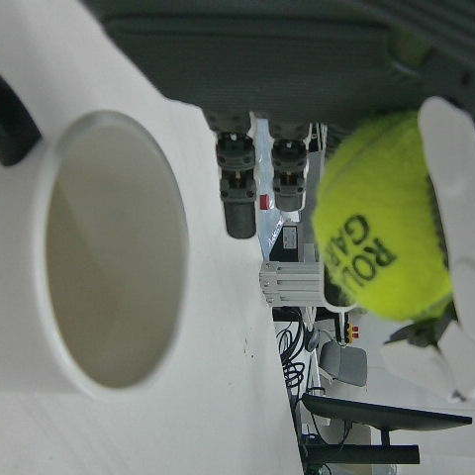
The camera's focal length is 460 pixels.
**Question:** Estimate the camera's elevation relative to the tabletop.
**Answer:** 175 mm

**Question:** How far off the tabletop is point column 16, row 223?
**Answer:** 86 mm

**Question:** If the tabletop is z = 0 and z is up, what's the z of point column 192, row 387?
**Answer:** 0 mm

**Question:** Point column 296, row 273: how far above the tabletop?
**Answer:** 54 mm

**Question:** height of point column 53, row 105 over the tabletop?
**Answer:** 0 mm

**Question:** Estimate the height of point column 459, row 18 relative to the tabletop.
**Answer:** 186 mm

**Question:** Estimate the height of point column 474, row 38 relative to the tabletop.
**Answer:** 188 mm

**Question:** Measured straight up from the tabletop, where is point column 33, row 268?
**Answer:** 91 mm

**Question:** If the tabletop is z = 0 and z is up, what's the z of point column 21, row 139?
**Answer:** 81 mm

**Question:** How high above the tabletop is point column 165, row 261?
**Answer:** 81 mm

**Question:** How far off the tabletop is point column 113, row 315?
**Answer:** 62 mm

